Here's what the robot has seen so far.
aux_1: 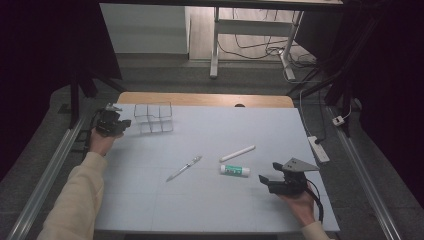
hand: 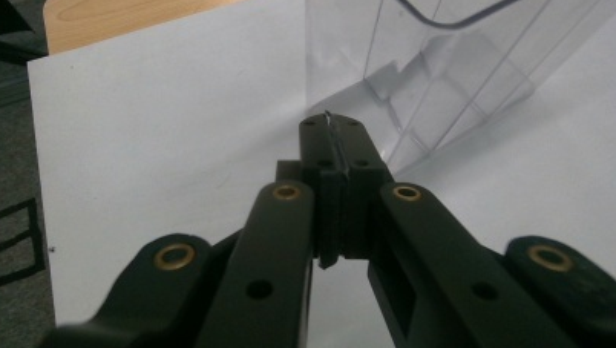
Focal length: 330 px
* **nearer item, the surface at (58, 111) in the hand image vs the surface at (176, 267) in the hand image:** The surface at (176, 267) in the hand image.
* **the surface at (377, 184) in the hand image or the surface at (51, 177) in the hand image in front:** The surface at (377, 184) in the hand image.
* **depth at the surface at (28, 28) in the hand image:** 34.5 inches.
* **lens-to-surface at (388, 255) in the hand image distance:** 3.2 inches.
